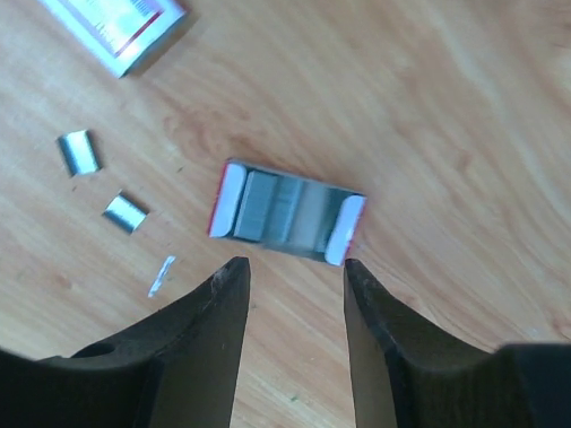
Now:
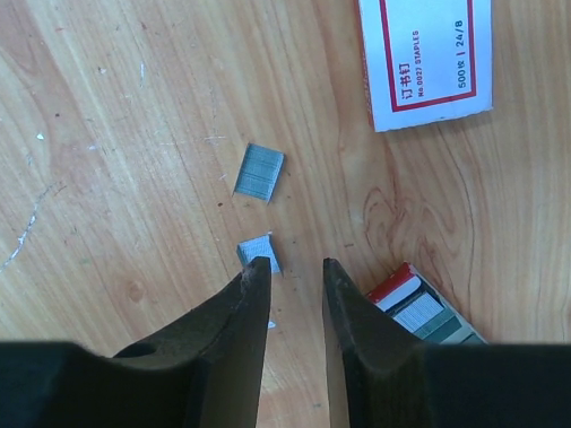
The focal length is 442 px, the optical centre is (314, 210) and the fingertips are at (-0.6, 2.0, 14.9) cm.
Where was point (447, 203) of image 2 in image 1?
[226, 99]
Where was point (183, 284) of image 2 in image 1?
[91, 259]
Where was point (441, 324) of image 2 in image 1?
[283, 191]
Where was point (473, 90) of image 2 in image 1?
[159, 8]
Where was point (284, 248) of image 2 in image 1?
[138, 196]
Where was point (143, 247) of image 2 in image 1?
[47, 247]
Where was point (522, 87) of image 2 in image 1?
out of view
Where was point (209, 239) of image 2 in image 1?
[85, 217]
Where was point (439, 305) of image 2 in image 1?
[275, 177]
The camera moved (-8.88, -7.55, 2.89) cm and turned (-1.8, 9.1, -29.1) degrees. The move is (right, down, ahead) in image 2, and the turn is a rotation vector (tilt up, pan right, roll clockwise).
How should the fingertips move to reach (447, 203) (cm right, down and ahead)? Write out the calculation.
Match in image 1: (226, 99)
Lens distortion: small
Without the rotation = (226, 99) rotated by (1.8, -9.1, 29.1) degrees = (225, 33)
Shift in x = 225 − 447 = -222 px
Pixels from centre = 225 − 314 = -89 px
Depth = (focal length × move right − pixels from centre × move ahead) / shift = (442 × (-8.88) − (-89) × 2.89) / (-222) = (-3924.96 − (-257.21)) / (-222) = -3667.75 / (-222) = 16.5 cm
Right of the camera = (x − centre x) × depth / focal length = (447 − 314) × 16.5 / 442 = 5.0 cm
Down from the camera = (y − centre y) × depth / focal length = (203 − 210) × 16.5 / 442 = -0.3 cm
From the fingertips = (right, down, depth) − fingertips = (5.0, -0.3, 16.5) − (-0.6, 2.0, 14.9) = (5.6, -2.3, 1.6) cm
Would the fingertips close on that exact spot? no
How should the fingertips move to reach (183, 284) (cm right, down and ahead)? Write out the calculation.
Match in image 1: (91, 259)
Lens distortion: small
Without the rotation = (91, 259) rotated by (1.8, -9.1, 29.1) degrees = (5, 105)
Shift in y = 105 − 284 = -179 px
Pixels from centre = 105 − 210 = -105 px
Depth = (focal length × move down − pixels from centre × move ahead) / shift = (442 × (-7.55) − (-105) × 2.89) / (-179) = (-3337.1 − (-303.45)) / (-179) = -3033.65 / (-179) = 16.9 cm
Right of the camera = (x − centre x) × depth / focal length = (183 − 314) × 16.9 / 442 = -5.0 cm
Down from the camera = (y − centre y) × depth / focal length = (284 − 210) × 16.9 / 442 = 2.8 cm
From the fingertips = (right, down, depth) − fingertips = (-5.0, 2.8, 16.9) − (-0.6, 2.0, 14.9) = (-4.4, 0.8, 2.0) cm
Would the fingertips close on that exact spot? no
